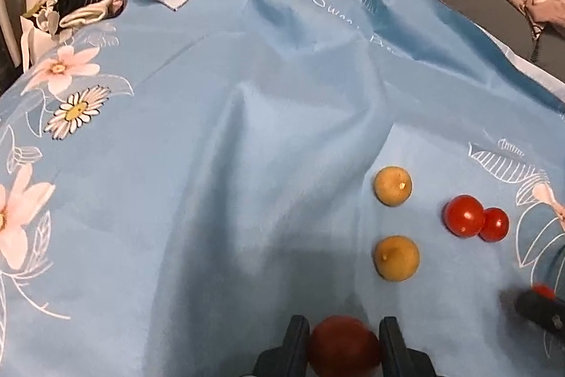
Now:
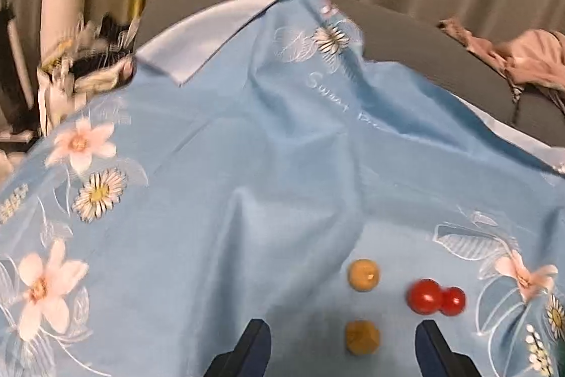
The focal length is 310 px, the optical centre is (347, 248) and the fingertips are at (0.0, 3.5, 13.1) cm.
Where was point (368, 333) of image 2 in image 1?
[404, 253]
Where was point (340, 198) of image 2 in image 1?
[363, 98]
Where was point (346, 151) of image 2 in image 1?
[366, 54]
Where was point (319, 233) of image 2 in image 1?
[340, 131]
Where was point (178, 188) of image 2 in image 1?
[167, 96]
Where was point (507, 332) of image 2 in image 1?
[550, 265]
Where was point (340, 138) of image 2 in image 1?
[358, 43]
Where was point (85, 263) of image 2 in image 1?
[51, 184]
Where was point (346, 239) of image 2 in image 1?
[371, 142]
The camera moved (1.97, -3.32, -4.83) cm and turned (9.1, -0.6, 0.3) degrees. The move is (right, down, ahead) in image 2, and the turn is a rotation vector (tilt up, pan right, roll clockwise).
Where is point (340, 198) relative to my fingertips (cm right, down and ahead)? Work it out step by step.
Same point in image 1: (363, 98)
Lens distortion: too large to triangulate
Estimated depth ≈ 28.4 cm
Right of the camera = (x - centre x) × depth / focal length = (340 - 347) × 28.4 / 310 = -0.6 cm
Down from the camera = (y - centre y) × depth / focal length = (198 - 248) × 28.4 / 310 = -4.6 cm
Offset = (right, down, depth) - fingertips = (-0.6, -4.6, 28.4) - (0.0, 3.5, 13.1) = (-0.6, -8.1, 15.3) cm
Is that point where the fingertips would close? no
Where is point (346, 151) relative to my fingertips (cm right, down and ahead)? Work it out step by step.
Same point in image 1: (366, 54)
Lens distortion: too large to triangulate
Estimated depth ≈ 32.5 cm
Right of the camera ≈ -0.1 cm
Down from the camera ≈ -10.5 cm
Offset = (right, down, depth) - fingertips = (-0.1, -10.5, 32.5) - (0.0, 3.5, 13.1) = (-0.1, -14.0, 19.4) cm
Is that point where the fingertips would close? no
